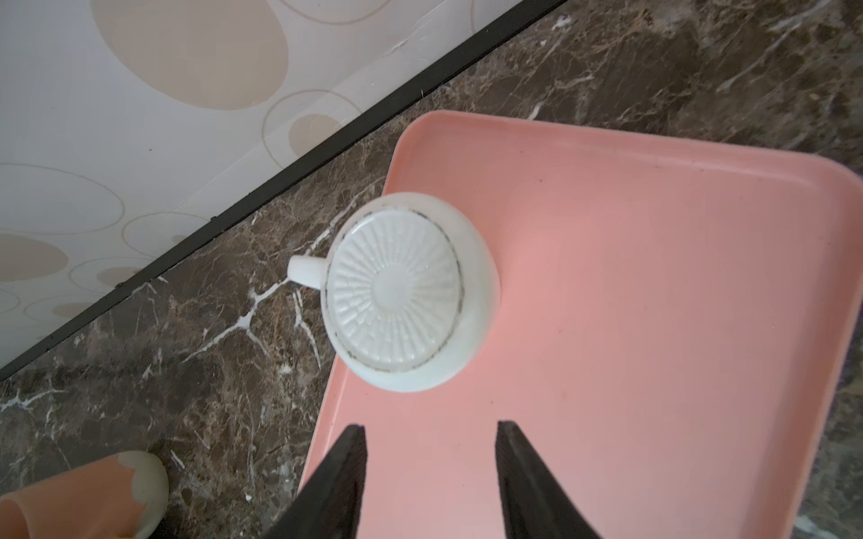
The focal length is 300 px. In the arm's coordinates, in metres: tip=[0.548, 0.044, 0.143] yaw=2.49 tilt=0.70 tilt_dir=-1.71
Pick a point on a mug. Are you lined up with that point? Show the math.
Mug: at (406, 279)
Where the gripper would land if it went straight down: (495, 368)
Offset right in the image ≈ -0.024 m
Offset up in the image ≈ 0.051 m
Image right, in the arm's axes = (cos(yaw), sin(yaw)) = (cos(2.49), sin(2.49)) = (-0.795, 0.606)
Image up, in the arm's axes = (-sin(yaw), cos(yaw)) = (-0.606, -0.795)
Move = offset right * image right + offset up * image up = -0.024 * (-0.795, 0.606) + 0.051 * (-0.606, -0.795) = (-0.012, -0.055) m
Goal = tip + move = (0.548, 0.044) + (-0.012, -0.055) = (0.536, -0.011) m
Length of the move = sqrt((-0.012)^2 + (-0.055)^2) = 0.056 m
Lined up (within 0.02 m)? 0.056 >= 0.02, so no
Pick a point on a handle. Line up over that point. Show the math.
Handle: at (307, 268)
Where the gripper would land if it went straight down: (495, 368)
Offset right in the image ≈ -0.091 m
Offset up in the image ≈ 0.060 m
Image right, in the arm's axes = (cos(yaw), sin(yaw)) = (cos(2.49), sin(2.49)) = (-0.795, 0.606)
Image up, in the arm's axes = (-sin(yaw), cos(yaw)) = (-0.606, -0.795)
Move = offset right * image right + offset up * image up = -0.091 * (-0.795, 0.606) + 0.060 * (-0.606, -0.795) = (0.036, -0.103) m
Goal = tip + move = (0.548, 0.044) + (0.036, -0.103) = (0.584, -0.059) m
Length of the move = sqrt(0.036^2 + (-0.103)^2) = 0.109 m
Lined up to begin with (within 0.02 m)? 0.109 >= 0.02, so no
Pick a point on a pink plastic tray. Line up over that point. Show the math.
Pink plastic tray: at (678, 255)
Where the gripper would land if it went straight down: (495, 368)
Offset right in the image ≈ 0.109 m
Offset up in the image ≈ 0.067 m
Image right, in the arm's axes = (cos(yaw), sin(yaw)) = (cos(2.49), sin(2.49)) = (-0.795, 0.606)
Image up, in the arm's axes = (-sin(yaw), cos(yaw)) = (-0.606, -0.795)
Move = offset right * image right + offset up * image up = 0.109 * (-0.795, 0.606) + 0.067 * (-0.606, -0.795) = (-0.127, 0.013) m
Goal = tip + move = (0.548, 0.044) + (-0.127, 0.013) = (0.421, 0.057) m
Length of the move = sqrt((-0.127)^2 + 0.013^2) = 0.128 m
Lined up to begin with (within 0.02 m)? 0.128 >= 0.02, so no
